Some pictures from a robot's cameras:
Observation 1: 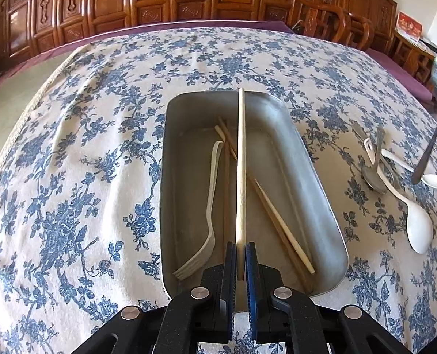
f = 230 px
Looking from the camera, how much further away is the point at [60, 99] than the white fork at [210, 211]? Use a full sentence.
Seen from the camera, the point at [60, 99] lies further off than the white fork at [210, 211] by about 13.7 cm.
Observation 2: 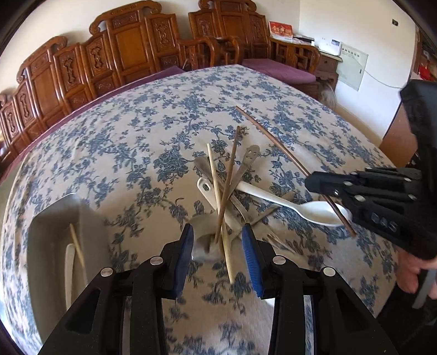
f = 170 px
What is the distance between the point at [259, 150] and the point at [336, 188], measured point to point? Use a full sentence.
The point at [259, 150] and the point at [336, 188] are 14.3 cm apart.
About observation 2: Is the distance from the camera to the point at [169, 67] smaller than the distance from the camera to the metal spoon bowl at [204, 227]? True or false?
false
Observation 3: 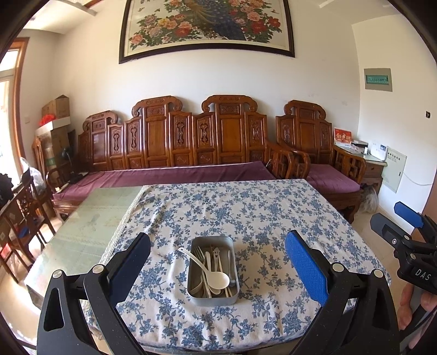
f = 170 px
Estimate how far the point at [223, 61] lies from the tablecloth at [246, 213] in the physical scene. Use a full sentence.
The tablecloth at [246, 213] and the point at [223, 61] are 141.3 cm apart.
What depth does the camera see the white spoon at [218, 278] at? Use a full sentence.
The distance between the lens and the white spoon at [218, 278] is 38.4 cm.
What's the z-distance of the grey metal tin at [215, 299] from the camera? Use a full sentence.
The grey metal tin at [215, 299] sits 31.2 cm from the camera.
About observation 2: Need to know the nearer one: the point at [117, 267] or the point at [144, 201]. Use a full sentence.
Comparing the point at [117, 267] with the point at [144, 201], the nearer to the camera is the point at [117, 267].
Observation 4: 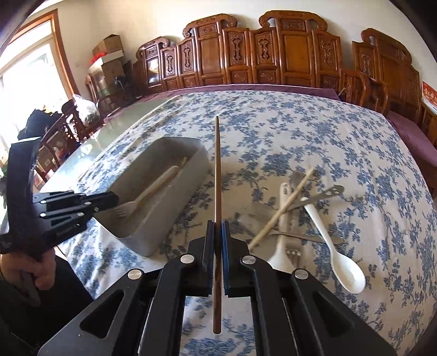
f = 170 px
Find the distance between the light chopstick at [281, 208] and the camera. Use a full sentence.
Measured from the camera, the light chopstick at [281, 208] is 21.6 cm away.
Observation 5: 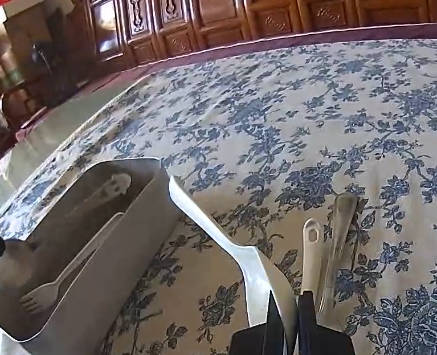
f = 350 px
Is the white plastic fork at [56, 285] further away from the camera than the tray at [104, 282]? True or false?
true
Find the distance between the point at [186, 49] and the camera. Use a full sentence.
The point at [186, 49] lies at roughly 154.8 cm from the camera.
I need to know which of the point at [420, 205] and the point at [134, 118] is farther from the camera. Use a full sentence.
Checking the point at [420, 205] against the point at [134, 118], the farther from the camera turns out to be the point at [134, 118].
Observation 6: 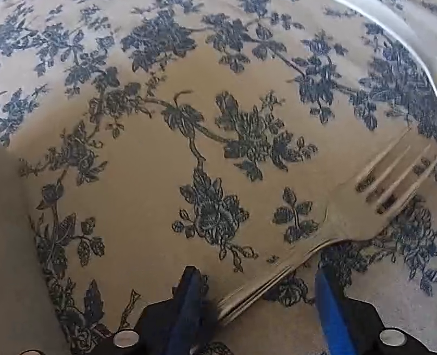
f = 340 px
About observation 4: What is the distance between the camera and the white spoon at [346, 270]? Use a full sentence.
The estimated depth of the white spoon at [346, 270] from the camera is 13.3 cm.
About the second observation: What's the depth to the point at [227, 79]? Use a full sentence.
The range from the camera to the point at [227, 79] is 46.5 cm.
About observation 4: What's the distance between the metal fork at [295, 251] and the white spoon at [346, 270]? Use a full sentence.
As the crow flies, the metal fork at [295, 251] to the white spoon at [346, 270] is 7.4 cm.
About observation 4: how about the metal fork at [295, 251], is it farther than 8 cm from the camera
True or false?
true
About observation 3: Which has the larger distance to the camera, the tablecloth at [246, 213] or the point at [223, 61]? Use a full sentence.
Between the tablecloth at [246, 213] and the point at [223, 61], the one lying at greater depth is the point at [223, 61].
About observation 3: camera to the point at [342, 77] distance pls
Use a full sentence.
The point at [342, 77] appears at a camera distance of 126.6 cm.
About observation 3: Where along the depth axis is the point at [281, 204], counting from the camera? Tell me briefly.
The point at [281, 204] is at a depth of 72.6 cm.
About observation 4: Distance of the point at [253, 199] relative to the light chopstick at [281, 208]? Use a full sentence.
As the crow flies, the light chopstick at [281, 208] to the point at [253, 199] is 4.5 cm.
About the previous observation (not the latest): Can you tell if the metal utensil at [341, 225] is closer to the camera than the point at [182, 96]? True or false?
true
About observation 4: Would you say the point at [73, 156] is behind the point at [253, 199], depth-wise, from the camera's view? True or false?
true
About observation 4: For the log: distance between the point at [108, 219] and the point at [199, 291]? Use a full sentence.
Measured in 3D, the distance from the point at [108, 219] to the point at [199, 291] is 25.0 cm.
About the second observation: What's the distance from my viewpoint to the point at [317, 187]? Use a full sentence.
The range from the camera to the point at [317, 187] is 14.3 cm.
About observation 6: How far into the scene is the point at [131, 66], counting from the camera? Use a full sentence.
The point at [131, 66] lies at roughly 20.4 cm from the camera.
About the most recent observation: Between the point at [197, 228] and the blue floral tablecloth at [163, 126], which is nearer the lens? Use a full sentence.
Of the blue floral tablecloth at [163, 126] and the point at [197, 228], the shallower in depth is the point at [197, 228].
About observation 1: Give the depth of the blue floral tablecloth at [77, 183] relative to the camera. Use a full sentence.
Seen from the camera, the blue floral tablecloth at [77, 183] lies at a depth of 21.7 cm.
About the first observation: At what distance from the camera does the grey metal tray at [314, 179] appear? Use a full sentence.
The distance from the camera to the grey metal tray at [314, 179] is 16.6 cm.
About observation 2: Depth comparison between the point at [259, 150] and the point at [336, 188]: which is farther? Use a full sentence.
Between the point at [259, 150] and the point at [336, 188], the more distant from the lens is the point at [259, 150].
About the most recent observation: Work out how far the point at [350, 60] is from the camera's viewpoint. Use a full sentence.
Relative to the camera, the point at [350, 60] sits at a depth of 18.3 cm.
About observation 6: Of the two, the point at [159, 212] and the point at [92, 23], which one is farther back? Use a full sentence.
Of the point at [159, 212] and the point at [92, 23], the more remote from the camera is the point at [92, 23].
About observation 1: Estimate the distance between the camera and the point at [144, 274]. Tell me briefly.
The point at [144, 274] is at a depth of 16.4 cm.
